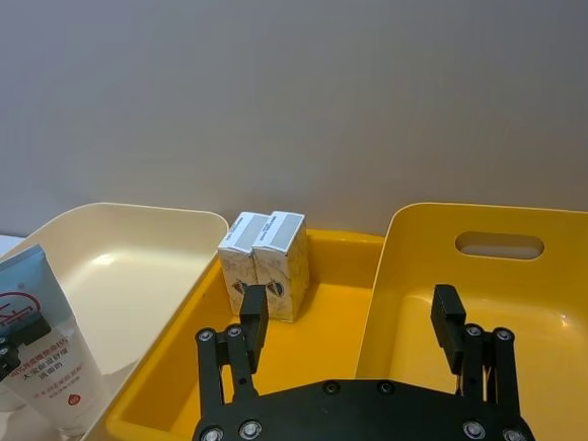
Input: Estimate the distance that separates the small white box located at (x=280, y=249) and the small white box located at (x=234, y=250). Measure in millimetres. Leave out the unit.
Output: 46
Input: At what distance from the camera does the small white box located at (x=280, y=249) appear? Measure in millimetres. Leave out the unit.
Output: 367
